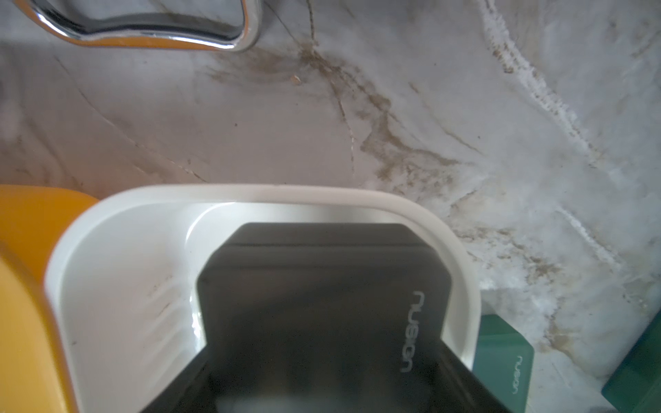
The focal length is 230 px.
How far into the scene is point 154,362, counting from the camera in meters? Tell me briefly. Somewhere near 0.120m.
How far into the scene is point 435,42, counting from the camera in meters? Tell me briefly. Somewhere near 0.128m.
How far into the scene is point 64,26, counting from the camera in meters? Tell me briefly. Somewhere near 0.113m.
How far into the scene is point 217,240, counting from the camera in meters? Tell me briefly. Somewhere near 0.143m.
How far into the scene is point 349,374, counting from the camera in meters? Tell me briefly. Somewhere near 0.069m.
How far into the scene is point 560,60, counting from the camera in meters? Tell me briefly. Somewhere near 0.132m.
